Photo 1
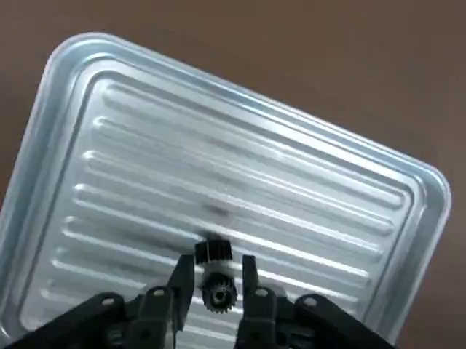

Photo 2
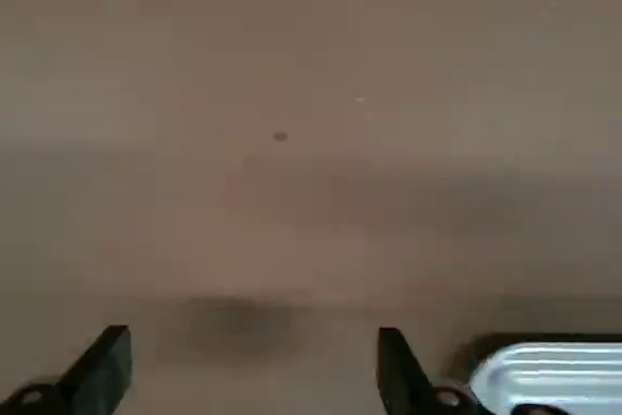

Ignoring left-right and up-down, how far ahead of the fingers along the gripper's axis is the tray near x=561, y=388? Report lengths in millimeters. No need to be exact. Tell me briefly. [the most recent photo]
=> 45 millimeters or so.
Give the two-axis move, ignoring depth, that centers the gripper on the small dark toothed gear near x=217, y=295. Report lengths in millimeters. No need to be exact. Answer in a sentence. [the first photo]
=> Move 2 millimeters to the left and 23 millimeters down to align with the small dark toothed gear near x=217, y=295.
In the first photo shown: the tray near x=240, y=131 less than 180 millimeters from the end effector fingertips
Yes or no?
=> Yes.
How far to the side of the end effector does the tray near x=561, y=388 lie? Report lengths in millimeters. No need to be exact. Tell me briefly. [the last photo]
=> Maybe 145 millimeters to the right.
